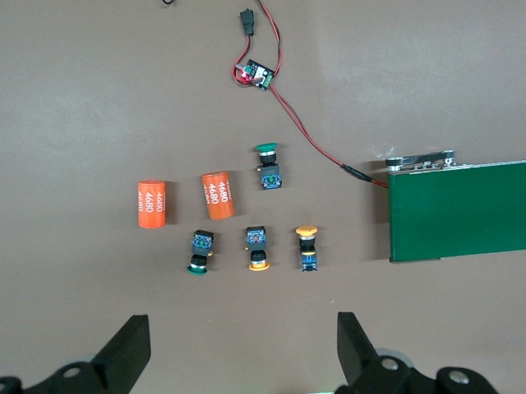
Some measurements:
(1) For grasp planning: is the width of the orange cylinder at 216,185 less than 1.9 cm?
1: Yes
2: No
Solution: 2
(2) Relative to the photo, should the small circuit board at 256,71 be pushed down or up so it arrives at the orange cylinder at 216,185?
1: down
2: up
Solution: 1
